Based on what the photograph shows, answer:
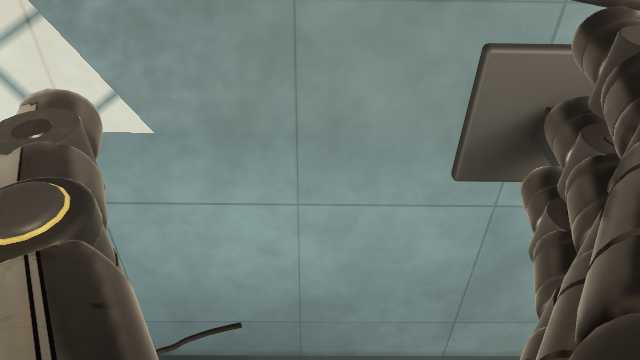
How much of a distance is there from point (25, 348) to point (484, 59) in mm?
286

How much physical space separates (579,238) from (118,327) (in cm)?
11.0

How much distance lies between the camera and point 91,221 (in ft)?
0.323

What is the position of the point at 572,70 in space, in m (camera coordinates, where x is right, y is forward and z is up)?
(0.166, 0.290, 0.072)

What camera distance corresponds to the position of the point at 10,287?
8.0cm

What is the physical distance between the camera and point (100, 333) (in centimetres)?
7.5

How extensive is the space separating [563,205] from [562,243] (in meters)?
0.019

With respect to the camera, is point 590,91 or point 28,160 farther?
point 590,91

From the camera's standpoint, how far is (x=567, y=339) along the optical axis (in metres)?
0.081

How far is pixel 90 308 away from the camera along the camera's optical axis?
79 millimetres

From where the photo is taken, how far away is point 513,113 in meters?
0.310

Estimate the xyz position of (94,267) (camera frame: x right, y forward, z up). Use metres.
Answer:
(-0.045, 0.089, -0.018)

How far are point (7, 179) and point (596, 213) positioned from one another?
14.6 cm

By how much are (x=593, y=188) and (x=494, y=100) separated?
0.658 feet

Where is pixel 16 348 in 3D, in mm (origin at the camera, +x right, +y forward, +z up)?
(-49, 70, -27)

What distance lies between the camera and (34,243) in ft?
0.293

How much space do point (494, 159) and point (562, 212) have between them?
192 millimetres

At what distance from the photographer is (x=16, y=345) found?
71 mm

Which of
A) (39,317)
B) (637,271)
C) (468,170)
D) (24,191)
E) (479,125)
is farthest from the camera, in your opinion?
(468,170)

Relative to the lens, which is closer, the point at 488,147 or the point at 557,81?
the point at 557,81

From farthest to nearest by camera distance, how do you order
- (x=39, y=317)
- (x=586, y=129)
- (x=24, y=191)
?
(x=586, y=129)
(x=24, y=191)
(x=39, y=317)

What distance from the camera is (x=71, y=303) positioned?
78 millimetres

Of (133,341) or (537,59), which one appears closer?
(133,341)
